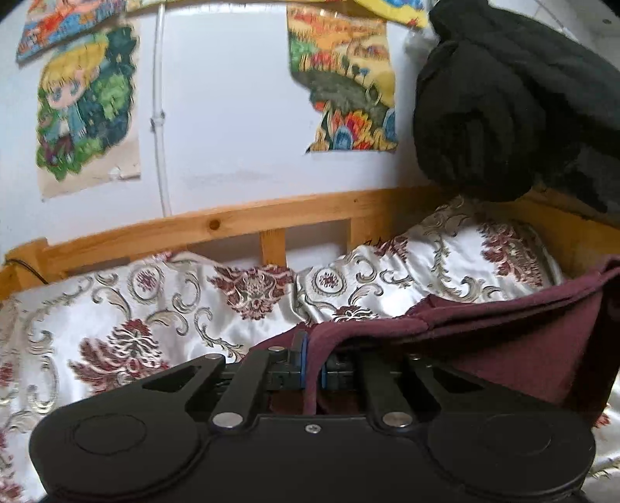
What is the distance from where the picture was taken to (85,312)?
31.8 centimetres

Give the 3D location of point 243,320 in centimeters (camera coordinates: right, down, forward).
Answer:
(-11.8, 9.0, 47.1)

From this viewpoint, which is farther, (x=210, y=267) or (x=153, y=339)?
(x=210, y=267)

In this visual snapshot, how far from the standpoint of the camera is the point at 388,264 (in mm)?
551

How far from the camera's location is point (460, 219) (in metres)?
0.54

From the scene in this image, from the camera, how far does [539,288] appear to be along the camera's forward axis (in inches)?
16.69

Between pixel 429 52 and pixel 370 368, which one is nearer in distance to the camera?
pixel 370 368

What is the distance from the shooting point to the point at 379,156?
652 millimetres

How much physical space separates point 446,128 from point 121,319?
568 mm

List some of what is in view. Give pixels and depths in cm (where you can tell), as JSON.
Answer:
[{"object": "bed cover", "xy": [116, 309], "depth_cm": 35.7}, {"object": "maroon garment", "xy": [504, 348]}, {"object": "wooden bed rail", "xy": [232, 226], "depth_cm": 52.4}]

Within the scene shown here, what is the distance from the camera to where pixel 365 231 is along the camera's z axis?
62.3 cm

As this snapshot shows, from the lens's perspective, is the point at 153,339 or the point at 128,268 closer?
the point at 153,339

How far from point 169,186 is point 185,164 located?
55mm

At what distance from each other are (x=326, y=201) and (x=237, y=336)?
309 millimetres

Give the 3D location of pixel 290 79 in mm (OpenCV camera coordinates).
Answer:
(-49, -400, 523)

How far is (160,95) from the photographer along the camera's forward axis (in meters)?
0.45

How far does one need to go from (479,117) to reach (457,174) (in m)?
0.10

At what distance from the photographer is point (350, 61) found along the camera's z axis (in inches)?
21.34
